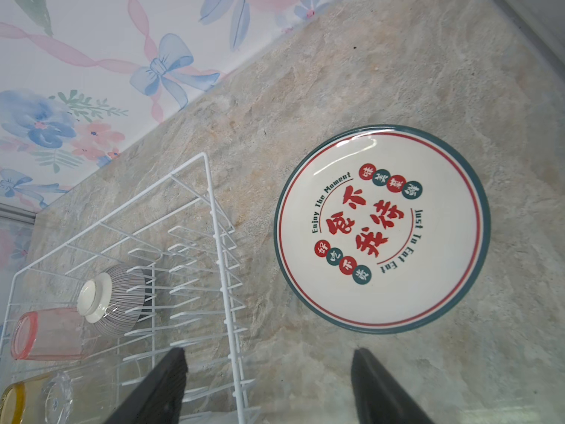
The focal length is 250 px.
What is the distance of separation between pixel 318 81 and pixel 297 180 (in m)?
0.174

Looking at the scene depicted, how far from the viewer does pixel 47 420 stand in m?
0.279

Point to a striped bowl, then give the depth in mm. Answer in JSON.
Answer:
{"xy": [113, 300], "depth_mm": 358}

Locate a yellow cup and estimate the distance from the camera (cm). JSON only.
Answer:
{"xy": [10, 406], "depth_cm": 31.4}

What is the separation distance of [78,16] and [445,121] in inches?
21.93

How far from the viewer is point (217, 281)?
1.209 ft

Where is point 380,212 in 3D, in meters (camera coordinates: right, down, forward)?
(0.103, 0.001, 0.277)

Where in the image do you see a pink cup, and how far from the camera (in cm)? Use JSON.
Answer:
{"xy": [47, 335], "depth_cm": 35.9}

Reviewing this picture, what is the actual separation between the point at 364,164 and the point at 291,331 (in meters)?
0.203

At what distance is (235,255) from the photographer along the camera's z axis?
1.175 ft

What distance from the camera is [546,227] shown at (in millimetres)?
234

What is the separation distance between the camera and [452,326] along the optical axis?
0.789ft

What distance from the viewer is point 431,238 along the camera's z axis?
246mm

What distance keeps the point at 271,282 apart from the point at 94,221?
49.4 centimetres

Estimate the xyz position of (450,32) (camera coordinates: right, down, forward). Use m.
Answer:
(0.203, -0.204, 0.325)

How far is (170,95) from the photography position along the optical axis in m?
0.540

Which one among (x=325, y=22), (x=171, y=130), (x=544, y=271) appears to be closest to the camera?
(x=544, y=271)

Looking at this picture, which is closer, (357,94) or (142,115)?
(357,94)

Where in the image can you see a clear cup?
[55, 402]

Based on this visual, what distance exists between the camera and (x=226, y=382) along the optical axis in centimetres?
31.7

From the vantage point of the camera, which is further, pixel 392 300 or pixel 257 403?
pixel 257 403
